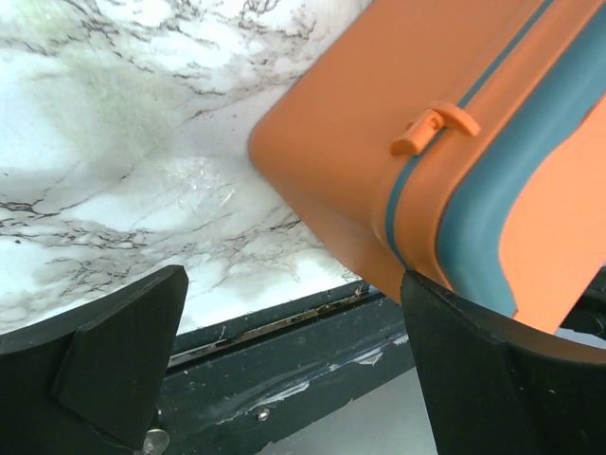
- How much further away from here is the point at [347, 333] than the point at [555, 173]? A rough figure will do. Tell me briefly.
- That's about 0.23 metres.
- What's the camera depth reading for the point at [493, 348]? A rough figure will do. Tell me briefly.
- Somewhere near 0.07 metres.
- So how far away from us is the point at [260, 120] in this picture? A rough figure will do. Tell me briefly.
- Roughly 0.23 metres from the viewpoint.
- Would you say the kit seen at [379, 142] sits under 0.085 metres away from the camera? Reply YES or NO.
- NO.
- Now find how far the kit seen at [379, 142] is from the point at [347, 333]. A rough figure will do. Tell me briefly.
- Close to 0.26 metres.
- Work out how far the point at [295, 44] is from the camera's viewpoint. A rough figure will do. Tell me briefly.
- Roughly 0.22 metres.
